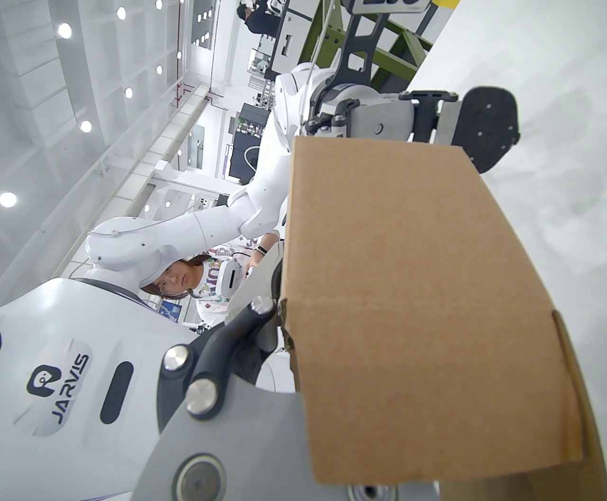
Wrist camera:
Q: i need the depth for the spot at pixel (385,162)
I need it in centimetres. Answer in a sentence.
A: Measured from the camera, the spot at pixel (385,162) is 9.6 centimetres away.
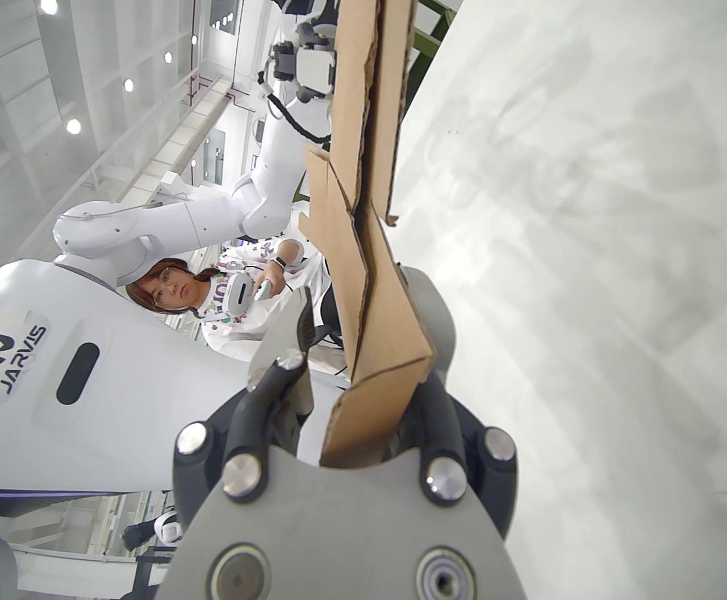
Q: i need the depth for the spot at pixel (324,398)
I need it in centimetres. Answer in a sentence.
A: Measured from the camera, the spot at pixel (324,398) is 51.9 centimetres away.
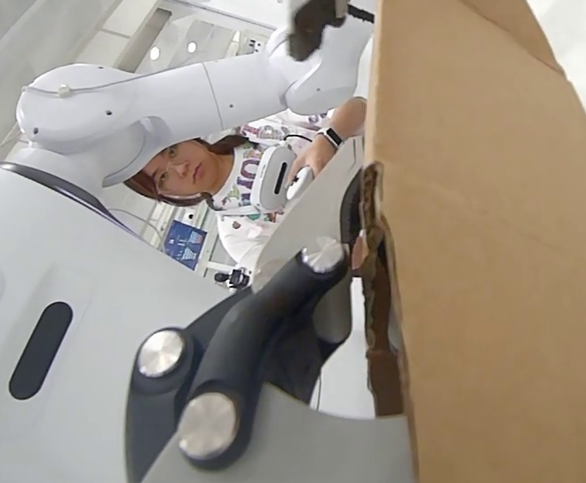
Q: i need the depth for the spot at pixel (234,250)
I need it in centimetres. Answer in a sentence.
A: Measured from the camera, the spot at pixel (234,250) is 109.3 centimetres away.
